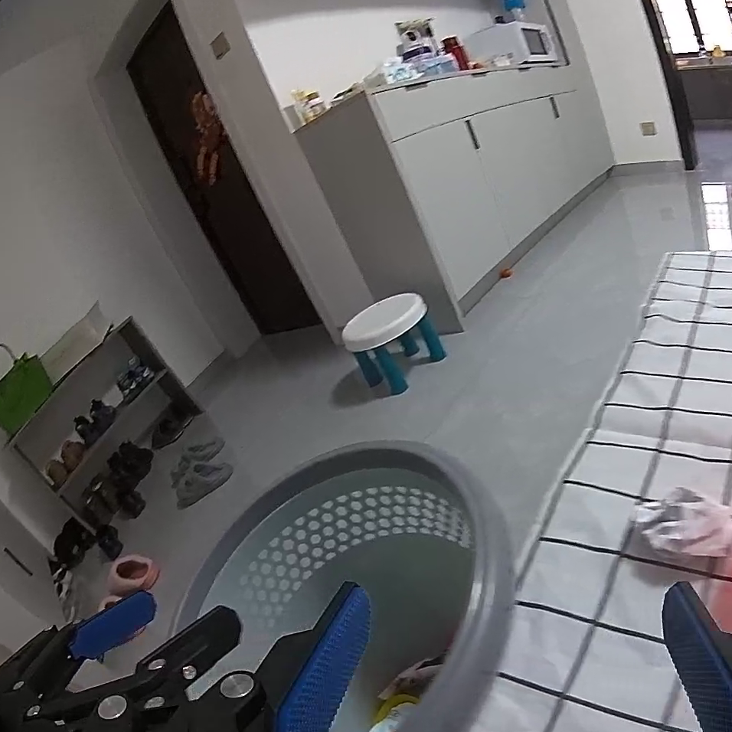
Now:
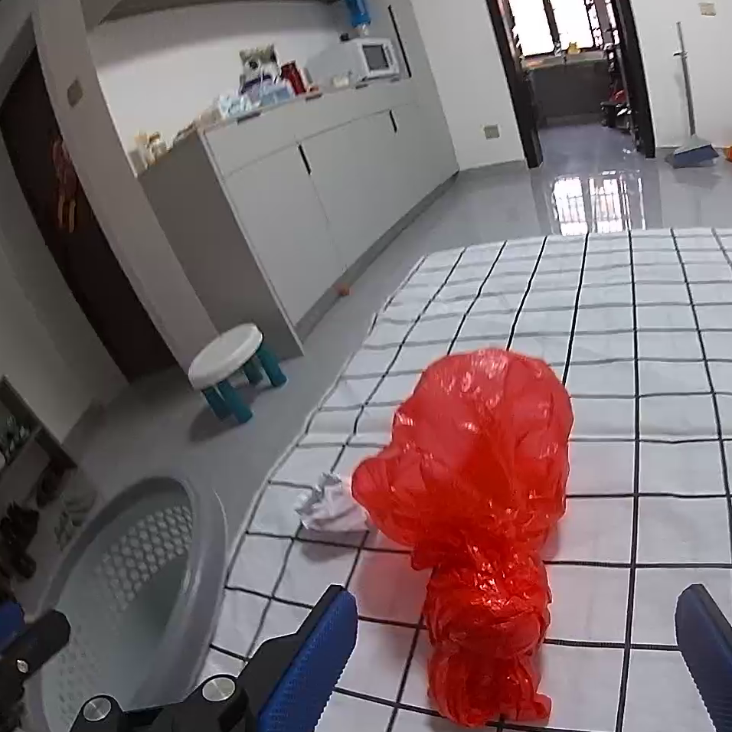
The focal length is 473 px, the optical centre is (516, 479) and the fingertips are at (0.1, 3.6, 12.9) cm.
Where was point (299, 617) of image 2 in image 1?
[642, 650]
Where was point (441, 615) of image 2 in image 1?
out of view
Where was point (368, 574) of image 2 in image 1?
[724, 606]
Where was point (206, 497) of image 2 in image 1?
[478, 488]
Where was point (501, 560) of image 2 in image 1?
out of view
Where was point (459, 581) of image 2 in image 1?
out of view
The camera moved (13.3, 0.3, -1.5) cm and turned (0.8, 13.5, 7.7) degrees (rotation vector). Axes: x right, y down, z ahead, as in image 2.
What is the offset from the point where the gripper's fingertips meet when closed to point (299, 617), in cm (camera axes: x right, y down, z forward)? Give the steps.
Match in image 1: (642, 650)
Lens distortion: too large to triangulate
Estimated depth ≈ 22.4 cm
Right of the camera ≈ -11.5 cm
Down from the camera ≈ 7.3 cm
Offset = (right, down, depth) - fingertips = (-11.5, 7.3, 22.4) - (0.1, 3.6, 12.9) = (-11.6, 3.7, 9.5) cm
Between the fingers? no
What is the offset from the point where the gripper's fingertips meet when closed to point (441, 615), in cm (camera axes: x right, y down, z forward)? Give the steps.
Match in image 1: out of view, so can't triangulate
Estimated depth ≈ 17.1 cm
Right of the camera ≈ -2.8 cm
Down from the camera ≈ 5.1 cm
Offset = (right, down, depth) - fingertips = (-2.8, 5.1, 17.1) - (0.1, 3.6, 12.9) = (-2.9, 1.5, 4.2) cm
Between the fingers? no
